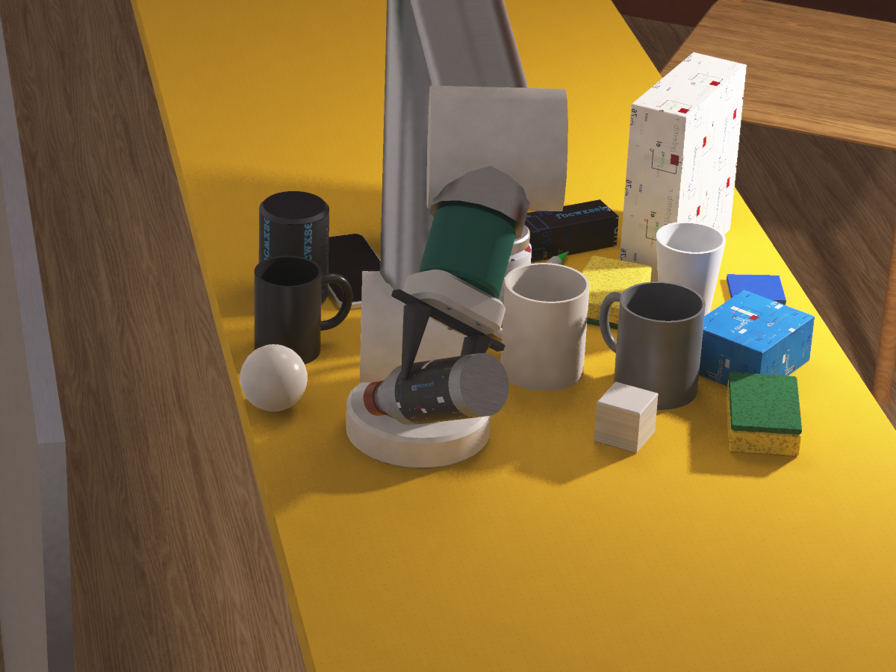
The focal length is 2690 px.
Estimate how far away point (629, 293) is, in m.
2.726
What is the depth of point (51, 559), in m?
2.031
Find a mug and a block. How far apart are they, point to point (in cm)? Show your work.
Mug: pixel (294, 305), depth ≈ 272.8 cm
Block: pixel (626, 417), depth ≈ 262.6 cm
Offset in the image plane ≈ 34.7 cm
Depth offset = 272.8 − 262.6 = 10.2 cm
Total distance = √(offset in the image plane² + depth offset²) = √(34.7² + 10.2²) = 36.2 cm
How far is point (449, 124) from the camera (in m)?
2.297
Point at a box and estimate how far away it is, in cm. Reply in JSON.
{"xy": [682, 154], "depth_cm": 286.4}
